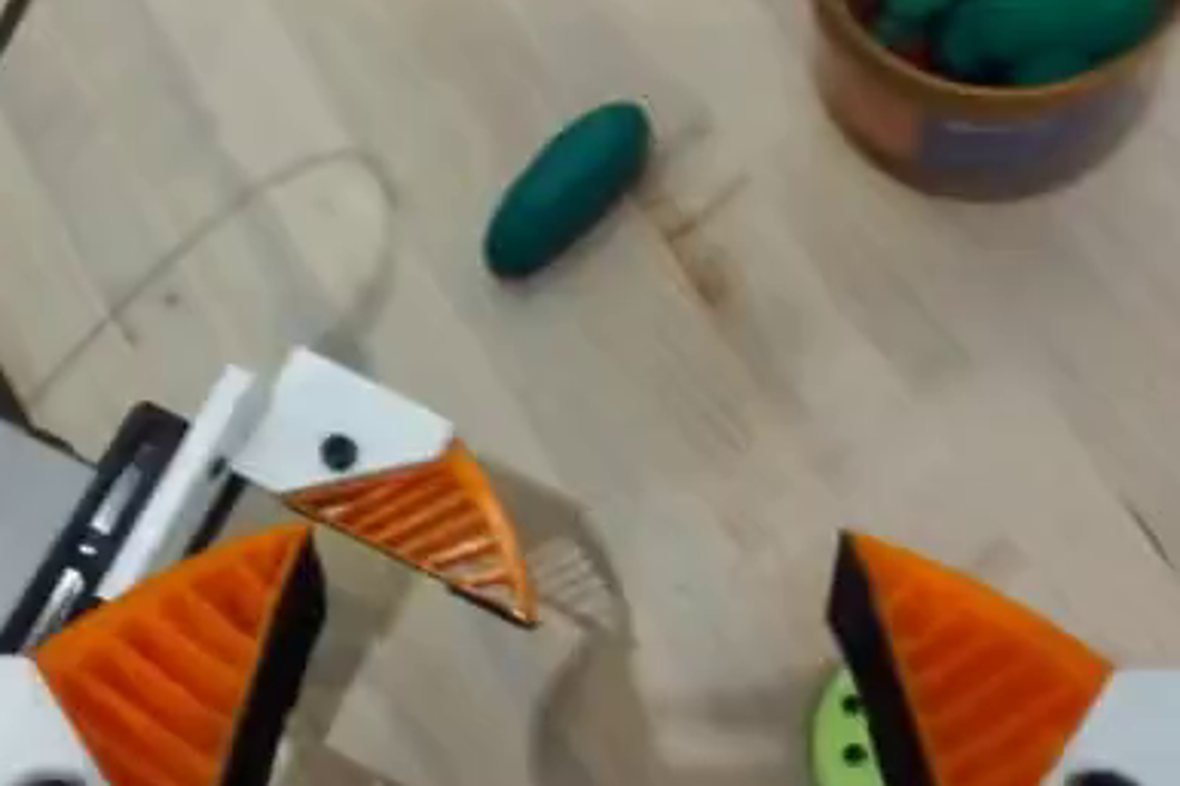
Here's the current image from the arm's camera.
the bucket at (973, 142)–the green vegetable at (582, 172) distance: 15 centimetres
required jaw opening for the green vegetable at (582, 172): 4 centimetres
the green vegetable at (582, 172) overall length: 9 centimetres
